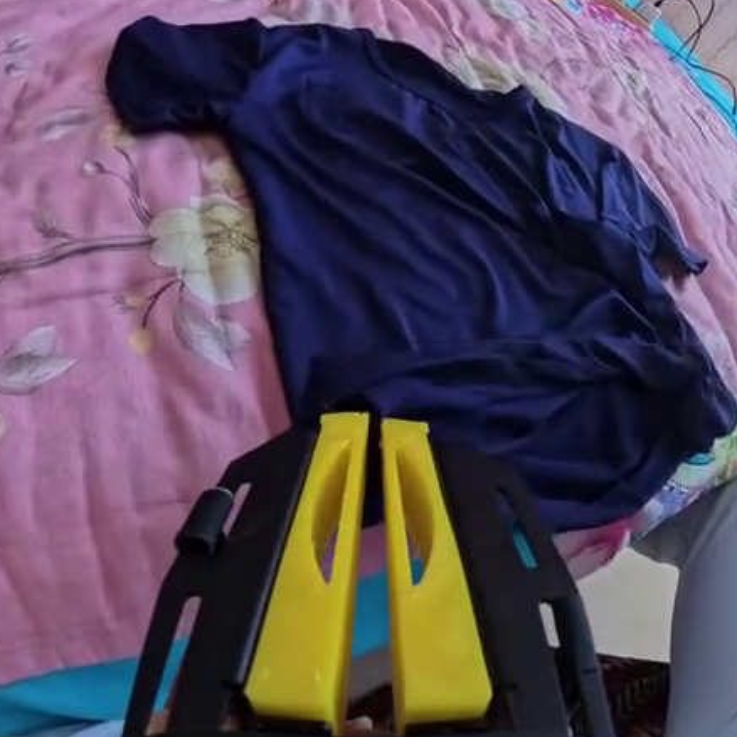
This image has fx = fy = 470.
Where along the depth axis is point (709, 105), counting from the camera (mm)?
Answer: Maybe 719 millimeters.
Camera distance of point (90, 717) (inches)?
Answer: Depth: 6.9 inches.
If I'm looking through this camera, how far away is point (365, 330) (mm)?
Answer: About 264 millimeters.
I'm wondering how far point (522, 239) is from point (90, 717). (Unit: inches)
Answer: About 16.0 inches.
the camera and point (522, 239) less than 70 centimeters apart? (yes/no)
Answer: Yes.
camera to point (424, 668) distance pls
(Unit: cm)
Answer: 6.0 centimeters from the camera.
